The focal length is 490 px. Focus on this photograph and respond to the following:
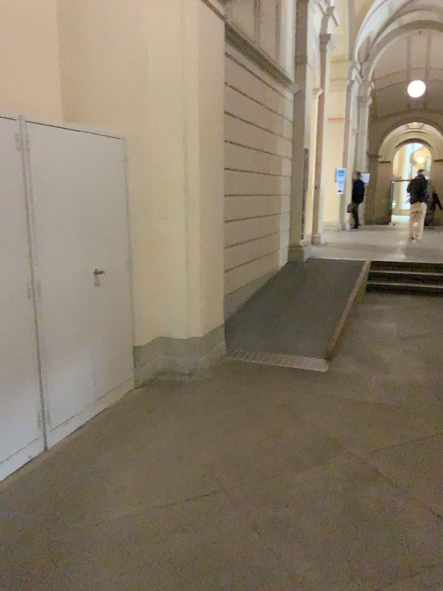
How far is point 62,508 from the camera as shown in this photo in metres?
2.38

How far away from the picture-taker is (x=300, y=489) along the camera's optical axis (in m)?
2.53

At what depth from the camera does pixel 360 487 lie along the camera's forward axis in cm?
255

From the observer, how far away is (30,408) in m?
2.76

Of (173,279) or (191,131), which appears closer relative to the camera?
(191,131)

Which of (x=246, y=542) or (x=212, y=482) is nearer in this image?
(x=246, y=542)

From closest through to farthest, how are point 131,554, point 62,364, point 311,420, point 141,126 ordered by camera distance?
point 131,554, point 62,364, point 311,420, point 141,126

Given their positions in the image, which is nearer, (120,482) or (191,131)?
(120,482)

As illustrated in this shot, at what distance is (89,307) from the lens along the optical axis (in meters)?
3.23

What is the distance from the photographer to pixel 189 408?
3477 millimetres

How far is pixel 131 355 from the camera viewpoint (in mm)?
3824

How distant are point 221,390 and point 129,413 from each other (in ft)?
2.51

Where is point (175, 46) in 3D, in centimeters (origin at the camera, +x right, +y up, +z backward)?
(-35, 183, -363)

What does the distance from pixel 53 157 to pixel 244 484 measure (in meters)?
2.09

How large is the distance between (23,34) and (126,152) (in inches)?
38.0

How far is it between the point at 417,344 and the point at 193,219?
2616 millimetres

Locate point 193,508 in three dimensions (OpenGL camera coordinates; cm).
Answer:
(-14, -103, -238)

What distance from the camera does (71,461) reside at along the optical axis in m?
2.78

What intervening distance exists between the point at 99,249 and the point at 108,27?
1535mm

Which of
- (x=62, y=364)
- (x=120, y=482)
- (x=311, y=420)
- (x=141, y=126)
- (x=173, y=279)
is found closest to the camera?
(x=120, y=482)

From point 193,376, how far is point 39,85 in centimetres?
243

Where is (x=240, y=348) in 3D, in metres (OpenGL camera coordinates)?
(0.17, -0.52, -4.67)

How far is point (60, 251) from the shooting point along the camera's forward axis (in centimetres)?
291
